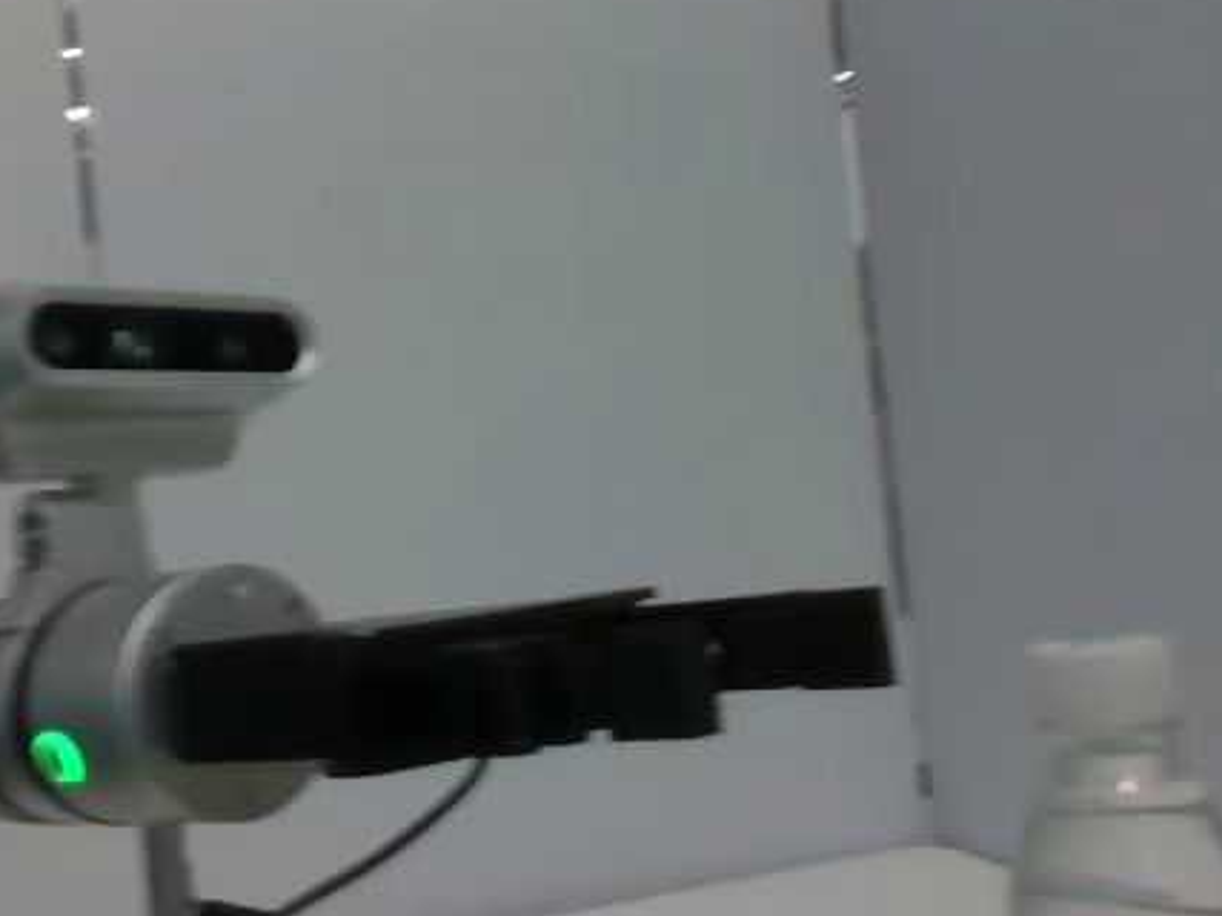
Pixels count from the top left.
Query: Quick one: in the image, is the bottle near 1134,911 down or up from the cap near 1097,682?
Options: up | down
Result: down
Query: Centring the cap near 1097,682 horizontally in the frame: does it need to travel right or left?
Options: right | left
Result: left
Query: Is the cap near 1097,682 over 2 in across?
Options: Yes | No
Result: No
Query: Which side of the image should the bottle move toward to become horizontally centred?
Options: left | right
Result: left
